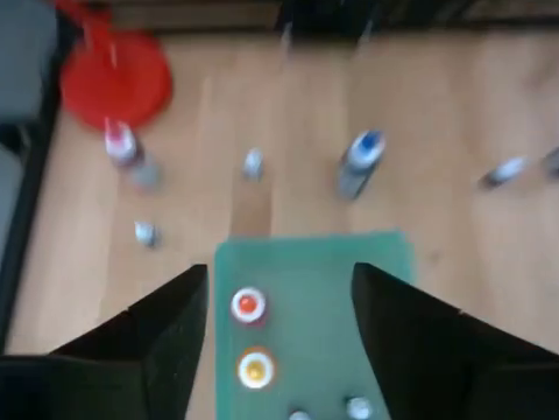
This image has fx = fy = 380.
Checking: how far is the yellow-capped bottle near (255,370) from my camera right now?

37.0 cm

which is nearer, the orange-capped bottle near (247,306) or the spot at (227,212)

the orange-capped bottle near (247,306)

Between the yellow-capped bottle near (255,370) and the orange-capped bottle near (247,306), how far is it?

6.4 cm

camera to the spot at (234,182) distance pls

44.7 cm

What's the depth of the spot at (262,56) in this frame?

50.7 cm

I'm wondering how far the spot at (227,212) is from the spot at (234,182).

3.9 cm

